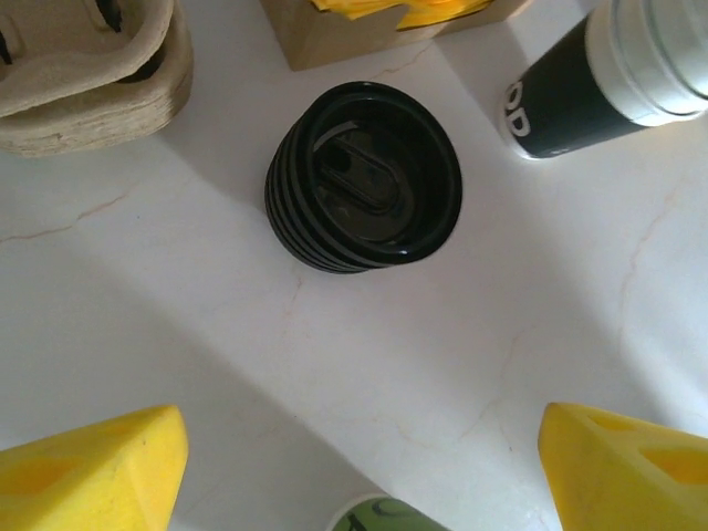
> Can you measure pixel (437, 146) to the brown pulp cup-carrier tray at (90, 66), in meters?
Looks like 0.155 m.
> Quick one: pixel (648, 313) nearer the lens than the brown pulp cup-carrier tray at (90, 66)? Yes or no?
No
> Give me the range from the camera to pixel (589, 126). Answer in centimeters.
Pixel (589, 126) sits about 26.7 cm away.
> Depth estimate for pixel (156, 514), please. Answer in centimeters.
That's 8.3 cm.
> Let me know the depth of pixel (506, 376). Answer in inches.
Close to 12.1 in.
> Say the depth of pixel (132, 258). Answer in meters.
0.233 m or so.
